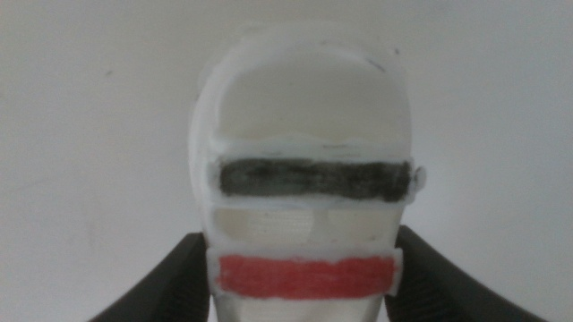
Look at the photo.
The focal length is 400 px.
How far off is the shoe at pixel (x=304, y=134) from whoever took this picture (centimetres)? 8.8 cm.
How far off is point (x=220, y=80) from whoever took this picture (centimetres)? 9.3 cm.
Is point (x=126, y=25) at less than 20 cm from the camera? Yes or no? Yes.
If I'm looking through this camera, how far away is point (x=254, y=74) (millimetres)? 89 mm.
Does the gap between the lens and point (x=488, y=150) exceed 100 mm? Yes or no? Yes.
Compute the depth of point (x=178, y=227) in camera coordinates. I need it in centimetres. 17.7 cm.
